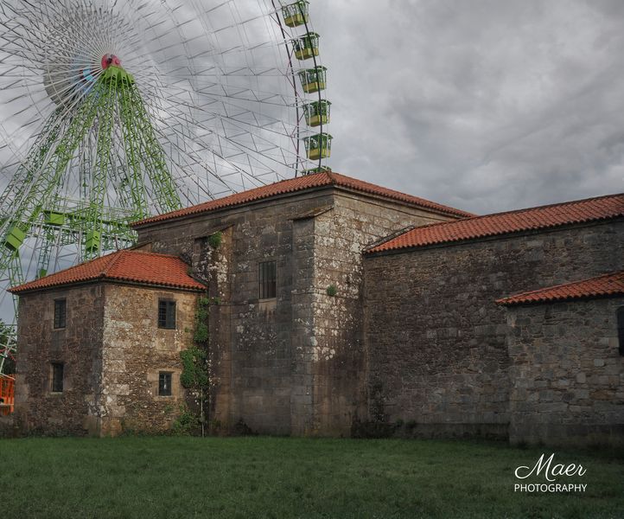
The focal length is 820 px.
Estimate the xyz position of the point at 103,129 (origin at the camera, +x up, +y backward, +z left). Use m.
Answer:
(5.39, -34.16, 8.65)

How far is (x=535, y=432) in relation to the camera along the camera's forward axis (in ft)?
60.4

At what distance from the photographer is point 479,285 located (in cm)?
2325

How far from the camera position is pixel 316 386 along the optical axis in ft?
78.5

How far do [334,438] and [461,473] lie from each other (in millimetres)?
9131

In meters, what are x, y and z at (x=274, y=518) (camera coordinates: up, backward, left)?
(-3.54, -11.27, 0.51)

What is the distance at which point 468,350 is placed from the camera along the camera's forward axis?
2306 cm

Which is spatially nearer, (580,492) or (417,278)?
(580,492)

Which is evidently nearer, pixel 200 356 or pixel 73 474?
pixel 73 474

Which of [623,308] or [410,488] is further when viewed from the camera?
[623,308]

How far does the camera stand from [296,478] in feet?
47.6

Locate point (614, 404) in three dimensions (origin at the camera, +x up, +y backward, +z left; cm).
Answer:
(-308, -1753, -643)

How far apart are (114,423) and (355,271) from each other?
863 centimetres

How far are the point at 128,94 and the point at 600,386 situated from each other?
79.1ft

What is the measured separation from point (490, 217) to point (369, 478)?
41.2 feet

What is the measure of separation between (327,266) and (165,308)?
18.4 feet

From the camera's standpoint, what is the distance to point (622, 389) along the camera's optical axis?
57.4 feet

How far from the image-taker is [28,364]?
2755 cm

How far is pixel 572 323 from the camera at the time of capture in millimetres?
18359

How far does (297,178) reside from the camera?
29.3 metres

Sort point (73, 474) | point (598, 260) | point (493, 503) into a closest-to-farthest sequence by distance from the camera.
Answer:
1. point (493, 503)
2. point (73, 474)
3. point (598, 260)

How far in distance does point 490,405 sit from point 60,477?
1210 centimetres

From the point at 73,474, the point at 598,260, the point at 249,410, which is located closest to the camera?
the point at 73,474
